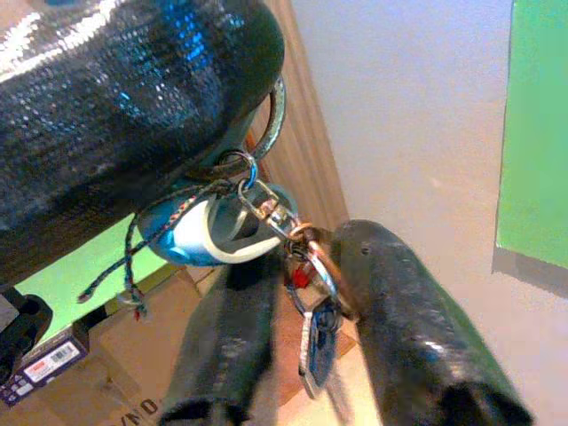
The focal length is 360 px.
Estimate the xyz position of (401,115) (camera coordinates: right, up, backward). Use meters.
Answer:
(0.143, 0.111, -0.425)

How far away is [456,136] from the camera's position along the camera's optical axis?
1.257ft

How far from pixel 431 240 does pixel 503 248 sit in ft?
0.357

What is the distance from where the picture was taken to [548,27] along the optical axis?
260 mm

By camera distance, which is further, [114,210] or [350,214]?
[350,214]

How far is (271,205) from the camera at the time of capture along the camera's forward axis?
0.260ft

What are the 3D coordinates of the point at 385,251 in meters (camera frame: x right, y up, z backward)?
(0.022, -0.009, -0.076)

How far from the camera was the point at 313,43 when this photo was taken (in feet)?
1.561

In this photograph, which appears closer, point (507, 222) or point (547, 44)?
point (547, 44)

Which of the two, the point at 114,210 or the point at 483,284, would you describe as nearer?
the point at 114,210

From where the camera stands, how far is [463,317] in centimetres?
6.2

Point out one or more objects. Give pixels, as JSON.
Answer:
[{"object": "keys", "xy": [325, 343]}]

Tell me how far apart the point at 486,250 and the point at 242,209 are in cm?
46.7

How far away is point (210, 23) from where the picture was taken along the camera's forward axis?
56 mm

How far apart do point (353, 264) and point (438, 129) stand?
14.52 inches

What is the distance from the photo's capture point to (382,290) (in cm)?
6.7

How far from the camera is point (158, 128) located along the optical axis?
5.6 cm

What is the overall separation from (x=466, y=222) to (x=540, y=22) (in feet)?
0.809
